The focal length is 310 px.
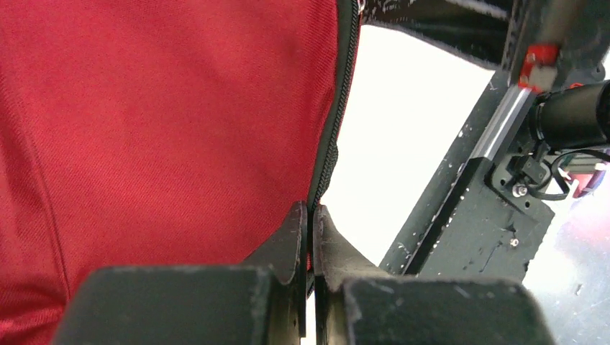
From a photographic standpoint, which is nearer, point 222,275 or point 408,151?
point 222,275

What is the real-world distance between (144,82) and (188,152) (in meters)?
0.05

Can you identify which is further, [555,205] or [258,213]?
[555,205]

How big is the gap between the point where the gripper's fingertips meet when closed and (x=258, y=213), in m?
0.07

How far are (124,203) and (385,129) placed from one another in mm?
209

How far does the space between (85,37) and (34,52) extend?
2.7cm

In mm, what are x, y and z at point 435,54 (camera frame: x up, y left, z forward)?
(112, -119, 293)

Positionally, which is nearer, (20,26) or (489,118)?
(20,26)

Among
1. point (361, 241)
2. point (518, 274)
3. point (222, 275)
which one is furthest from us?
point (518, 274)

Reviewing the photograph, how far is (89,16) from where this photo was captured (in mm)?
177

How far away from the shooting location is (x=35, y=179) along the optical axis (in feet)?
0.56

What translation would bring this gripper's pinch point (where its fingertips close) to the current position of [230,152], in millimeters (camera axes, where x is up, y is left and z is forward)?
(33, 51, 52)

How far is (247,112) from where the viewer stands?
0.20m

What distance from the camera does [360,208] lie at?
273mm

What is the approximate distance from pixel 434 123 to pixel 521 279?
0.632ft

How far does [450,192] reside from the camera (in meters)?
0.31

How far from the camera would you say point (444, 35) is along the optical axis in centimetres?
13.0

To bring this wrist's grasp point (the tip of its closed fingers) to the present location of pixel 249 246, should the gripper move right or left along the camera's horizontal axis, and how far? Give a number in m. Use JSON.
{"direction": "left", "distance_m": 0.040}

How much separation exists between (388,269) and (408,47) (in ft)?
0.67

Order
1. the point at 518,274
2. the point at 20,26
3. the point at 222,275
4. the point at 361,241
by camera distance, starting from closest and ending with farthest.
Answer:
1. the point at 222,275
2. the point at 20,26
3. the point at 361,241
4. the point at 518,274

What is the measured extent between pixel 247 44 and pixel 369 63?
0.396ft

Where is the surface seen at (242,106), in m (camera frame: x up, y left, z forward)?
(0.043, 0.043, 0.200)

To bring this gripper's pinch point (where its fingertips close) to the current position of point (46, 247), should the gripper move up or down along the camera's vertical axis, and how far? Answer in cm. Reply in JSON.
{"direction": "down", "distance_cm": 2.4}

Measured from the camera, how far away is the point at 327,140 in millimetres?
138

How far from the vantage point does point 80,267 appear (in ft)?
0.59

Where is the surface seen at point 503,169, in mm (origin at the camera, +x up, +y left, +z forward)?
(3, -195, 310)

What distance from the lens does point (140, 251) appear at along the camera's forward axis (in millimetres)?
189
